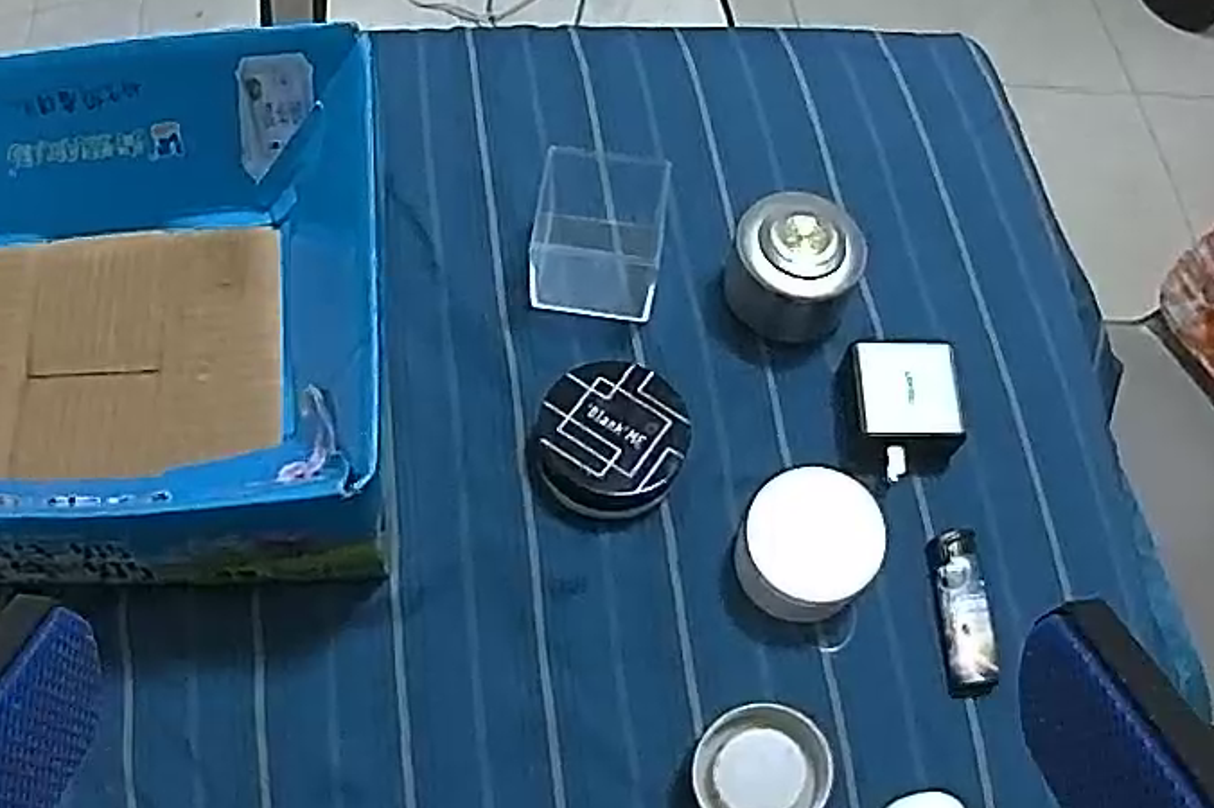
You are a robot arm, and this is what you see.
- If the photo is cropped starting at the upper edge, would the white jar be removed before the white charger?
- No.
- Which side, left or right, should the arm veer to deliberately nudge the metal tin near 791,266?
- Right.
